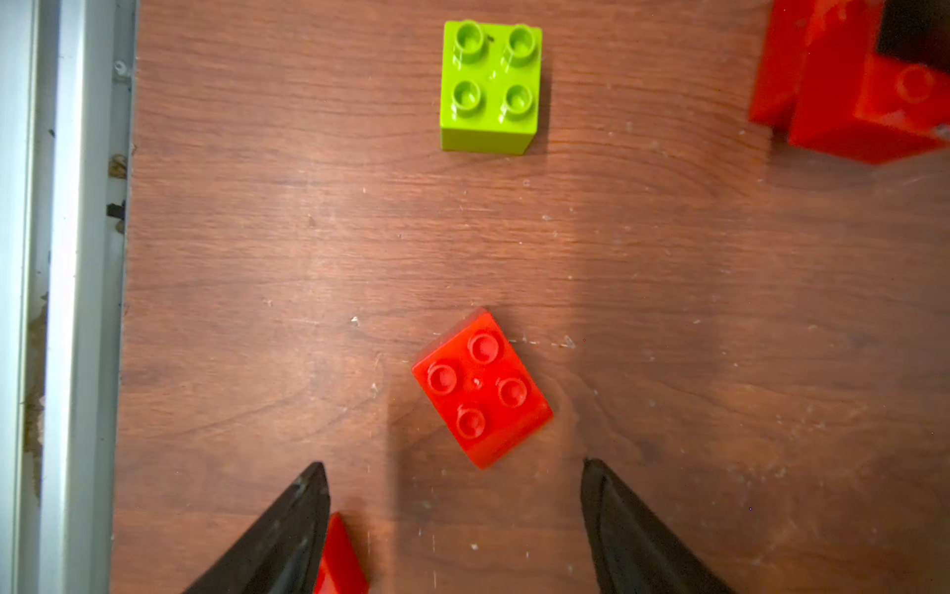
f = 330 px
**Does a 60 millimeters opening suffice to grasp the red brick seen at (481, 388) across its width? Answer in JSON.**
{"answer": true}

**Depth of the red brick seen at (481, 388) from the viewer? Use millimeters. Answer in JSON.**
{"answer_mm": 109}

